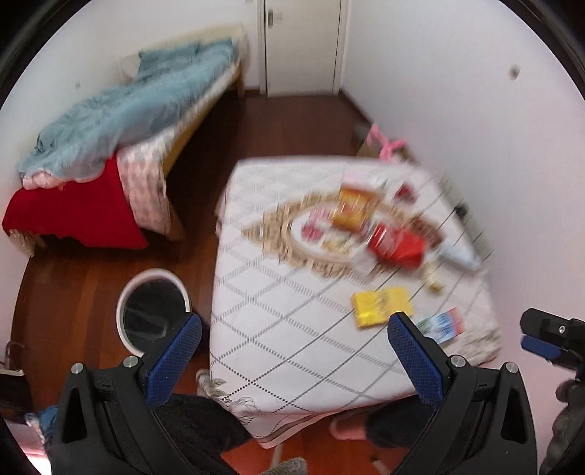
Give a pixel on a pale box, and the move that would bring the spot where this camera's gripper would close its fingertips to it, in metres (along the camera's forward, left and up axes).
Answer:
(459, 256), offset (0.248, -0.351, 0.016)

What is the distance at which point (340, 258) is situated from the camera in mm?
399

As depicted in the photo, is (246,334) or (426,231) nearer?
(246,334)

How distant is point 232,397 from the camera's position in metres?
0.26

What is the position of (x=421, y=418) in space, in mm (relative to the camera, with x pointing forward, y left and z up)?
(282, -247, -330)

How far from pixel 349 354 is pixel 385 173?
0.48 metres

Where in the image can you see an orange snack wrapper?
(353, 208)

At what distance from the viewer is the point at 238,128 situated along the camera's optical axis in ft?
5.14

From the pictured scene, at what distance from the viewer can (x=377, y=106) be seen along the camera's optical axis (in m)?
1.42

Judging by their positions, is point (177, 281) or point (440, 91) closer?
point (177, 281)

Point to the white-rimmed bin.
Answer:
(154, 307)

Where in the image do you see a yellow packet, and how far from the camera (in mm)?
[382,301], 341 mm

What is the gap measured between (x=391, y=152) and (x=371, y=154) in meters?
0.15

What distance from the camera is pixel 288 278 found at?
375 millimetres

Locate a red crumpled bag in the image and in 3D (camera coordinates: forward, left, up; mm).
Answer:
(397,247), at (360, -180, 1)

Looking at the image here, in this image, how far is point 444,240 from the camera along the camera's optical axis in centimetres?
42.9

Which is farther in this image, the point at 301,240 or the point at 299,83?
the point at 299,83

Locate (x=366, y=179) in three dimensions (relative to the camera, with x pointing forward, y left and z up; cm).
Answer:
(48.0, -16.7, 15.6)

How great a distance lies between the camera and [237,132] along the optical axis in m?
1.53

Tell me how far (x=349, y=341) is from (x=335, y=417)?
0.47 meters

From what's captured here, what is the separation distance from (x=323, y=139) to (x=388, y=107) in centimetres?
55.2

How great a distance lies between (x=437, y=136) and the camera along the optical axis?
0.83 metres

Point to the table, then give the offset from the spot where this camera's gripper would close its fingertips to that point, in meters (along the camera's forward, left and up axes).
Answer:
(278, 340), offset (0.185, 0.022, -0.104)
